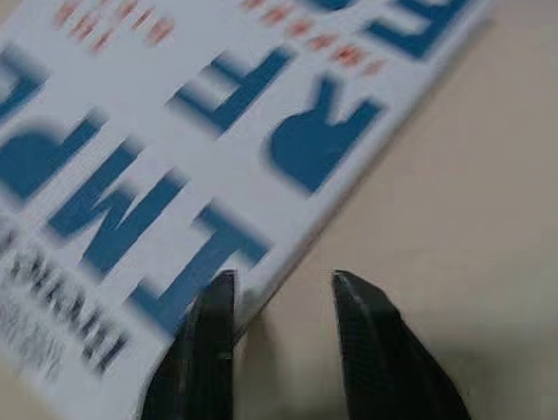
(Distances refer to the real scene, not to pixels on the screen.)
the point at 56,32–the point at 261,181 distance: 0.09 metres
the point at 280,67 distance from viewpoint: 0.14 metres
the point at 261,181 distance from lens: 0.13 metres
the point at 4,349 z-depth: 0.12 metres
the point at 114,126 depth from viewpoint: 0.14 metres
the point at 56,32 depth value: 0.15 metres
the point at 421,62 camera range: 0.14 metres
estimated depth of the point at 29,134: 0.14 metres
